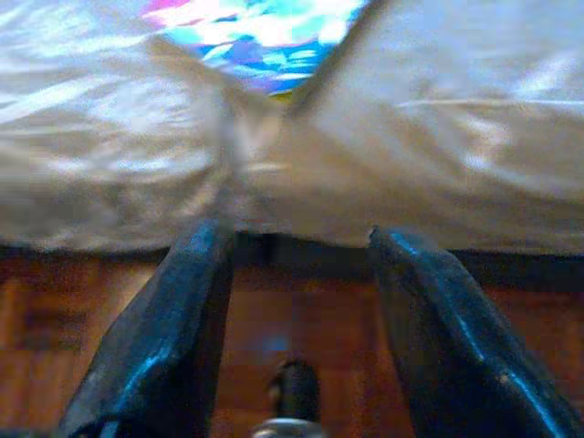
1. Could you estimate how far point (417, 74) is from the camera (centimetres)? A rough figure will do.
24 cm.
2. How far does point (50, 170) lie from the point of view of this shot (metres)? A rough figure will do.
0.28 m.
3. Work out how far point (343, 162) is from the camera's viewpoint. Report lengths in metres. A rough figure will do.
0.26 m.
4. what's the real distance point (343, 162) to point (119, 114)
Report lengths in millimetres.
162 mm.
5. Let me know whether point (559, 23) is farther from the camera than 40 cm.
Nope.
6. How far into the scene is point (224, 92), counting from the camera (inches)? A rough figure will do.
10 in.
